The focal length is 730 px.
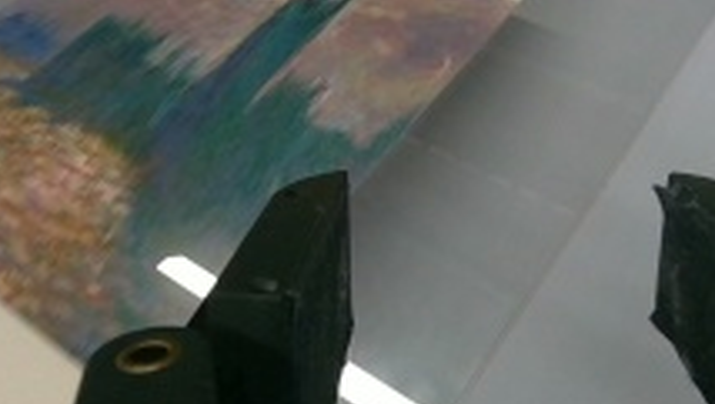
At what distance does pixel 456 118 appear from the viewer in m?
0.224

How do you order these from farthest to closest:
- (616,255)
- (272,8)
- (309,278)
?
(272,8)
(616,255)
(309,278)

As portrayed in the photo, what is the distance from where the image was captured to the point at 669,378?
0.562 feet

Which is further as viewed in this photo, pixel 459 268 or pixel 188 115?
pixel 188 115

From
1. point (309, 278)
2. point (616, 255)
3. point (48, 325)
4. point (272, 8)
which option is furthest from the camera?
point (272, 8)

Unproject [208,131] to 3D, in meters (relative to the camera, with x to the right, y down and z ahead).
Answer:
(-0.047, -0.023, 0.242)

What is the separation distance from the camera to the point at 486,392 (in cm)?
18.2

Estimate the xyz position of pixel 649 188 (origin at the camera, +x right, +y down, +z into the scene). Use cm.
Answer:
(8.2, -0.4, 19.6)

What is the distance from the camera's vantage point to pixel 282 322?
0.231 feet

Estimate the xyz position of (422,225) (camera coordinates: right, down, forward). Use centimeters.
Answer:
(1.9, 0.7, 21.0)

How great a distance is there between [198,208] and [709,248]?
0.575 feet

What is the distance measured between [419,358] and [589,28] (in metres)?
0.119

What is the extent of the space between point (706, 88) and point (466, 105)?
73mm

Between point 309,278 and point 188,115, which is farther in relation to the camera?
point 188,115

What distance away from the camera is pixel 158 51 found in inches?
10.41

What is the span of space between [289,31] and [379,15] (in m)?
0.032

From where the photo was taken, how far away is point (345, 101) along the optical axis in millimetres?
235

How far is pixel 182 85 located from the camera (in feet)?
0.834

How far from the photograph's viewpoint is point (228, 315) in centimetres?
7.2

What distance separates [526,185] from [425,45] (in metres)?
0.064

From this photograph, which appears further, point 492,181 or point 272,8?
point 272,8

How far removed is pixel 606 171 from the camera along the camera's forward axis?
7.95 inches

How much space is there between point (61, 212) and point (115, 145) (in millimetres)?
27
